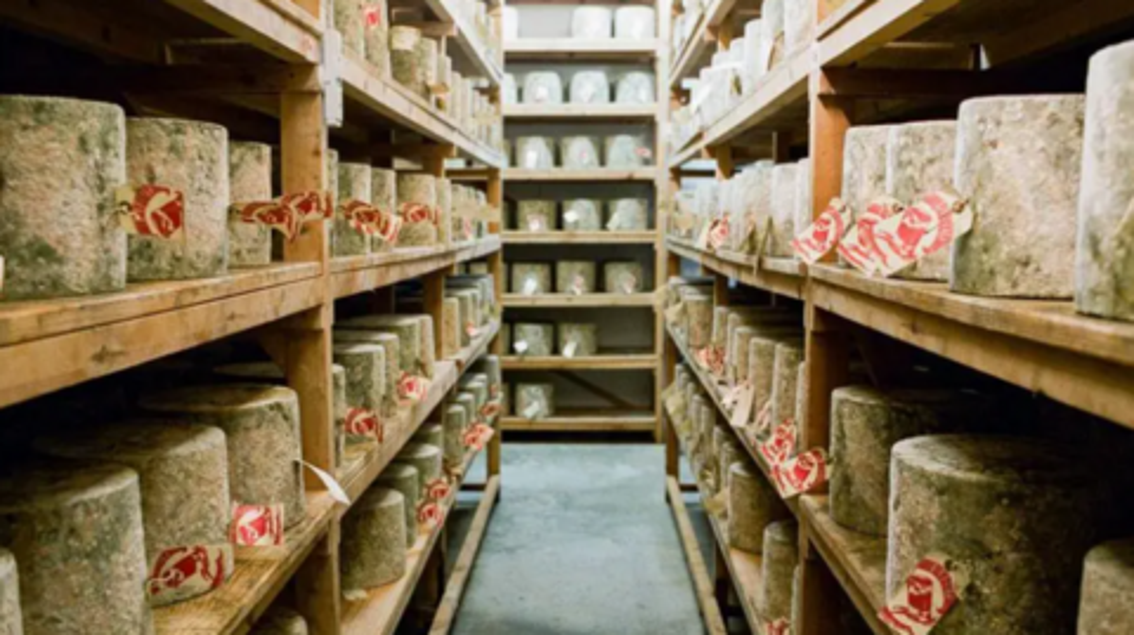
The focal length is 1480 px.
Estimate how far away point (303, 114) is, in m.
2.81
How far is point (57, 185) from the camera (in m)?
2.04
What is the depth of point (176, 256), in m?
2.34
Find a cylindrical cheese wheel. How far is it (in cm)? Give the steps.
Location: (1019, 194)
Endpoints: (1012, 296), (1026, 97)
Size in the image = √((1026 − 1012)² + (296 − 97)²) = 199 px
Physical size ≈ 28.4 cm
Distance = focal length × physical size ÷ size in the image = 1480 × 28.4 ÷ 199 = 211.2 cm
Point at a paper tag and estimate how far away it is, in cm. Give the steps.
Location: (922, 230)
Endpoints: (877, 258), (967, 204)
Size in the image = √((967 − 877)² + (258 − 204)²) = 105 px
Physical size ≈ 15.7 cm
Distance = focal length × physical size ÷ size in the image = 1480 × 15.7 ÷ 105 = 221.3 cm
